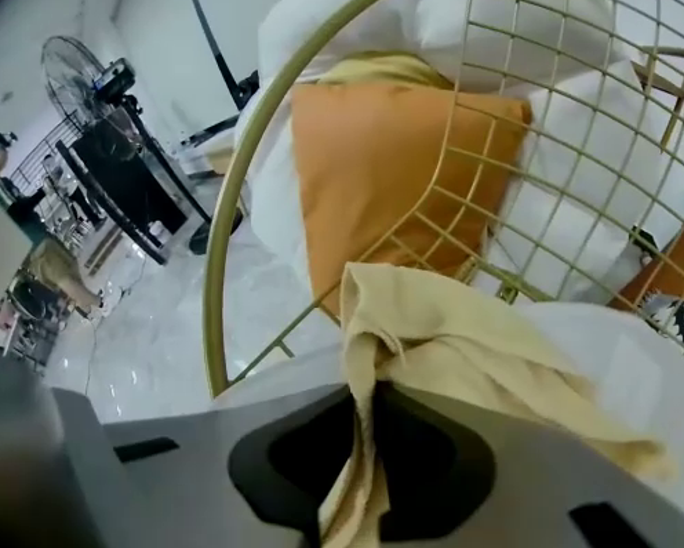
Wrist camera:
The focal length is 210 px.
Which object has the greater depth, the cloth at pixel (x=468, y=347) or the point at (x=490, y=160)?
point at (x=490, y=160)
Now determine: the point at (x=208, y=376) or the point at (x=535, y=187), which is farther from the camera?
point at (x=535, y=187)
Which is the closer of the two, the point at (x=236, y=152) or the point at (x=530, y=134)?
point at (x=236, y=152)
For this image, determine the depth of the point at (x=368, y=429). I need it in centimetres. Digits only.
9.3
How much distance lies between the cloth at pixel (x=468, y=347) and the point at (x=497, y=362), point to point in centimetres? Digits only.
2.4
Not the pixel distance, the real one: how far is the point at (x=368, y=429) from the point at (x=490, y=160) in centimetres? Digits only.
22.5
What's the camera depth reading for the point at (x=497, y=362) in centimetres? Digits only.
10.4
